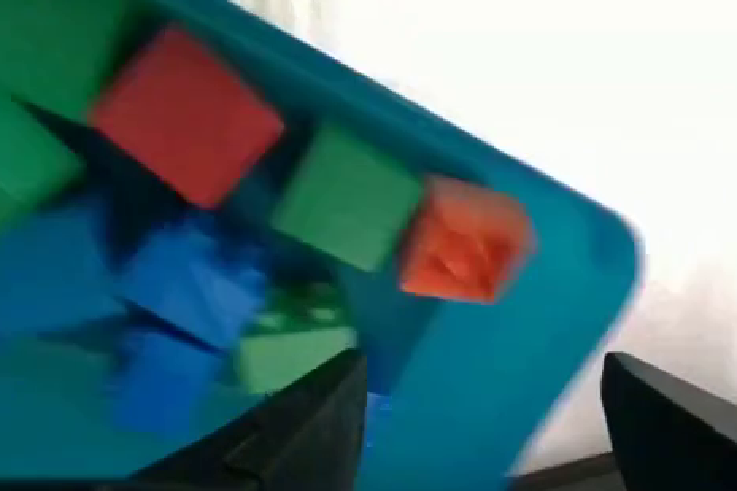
Question: Someone meant to say 'the right one' of the small orange-red plastic cube @ <464, 240> and the green cube @ <345, 194>, as the camera sees them, but said 'the left one' by mistake. Which did they intend, the green cube @ <345, 194> or the small orange-red plastic cube @ <464, 240>?
Answer: The small orange-red plastic cube.

Question: To centre the teal rectangular plastic tray @ <553, 344> by trimming the frame, which side should I trim, right or left?
Answer: Left.

Question: A person stands across from the camera looking straight at it. To that person, is the small orange-red plastic cube @ <464, 240> on the left or right side of the green cube @ <345, 194>?
Answer: Left.

